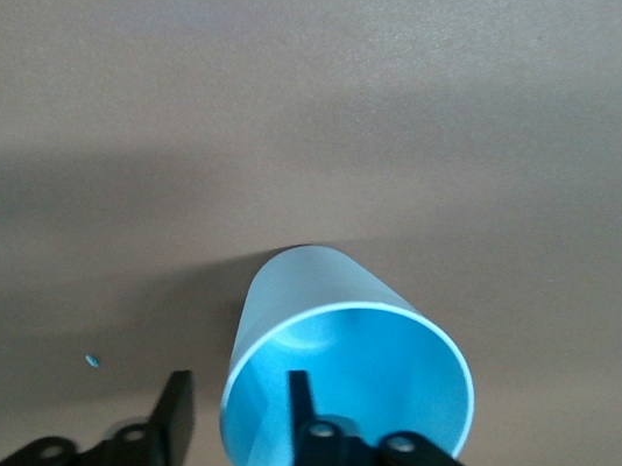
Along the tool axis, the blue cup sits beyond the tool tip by 1 cm.
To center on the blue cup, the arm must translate right.
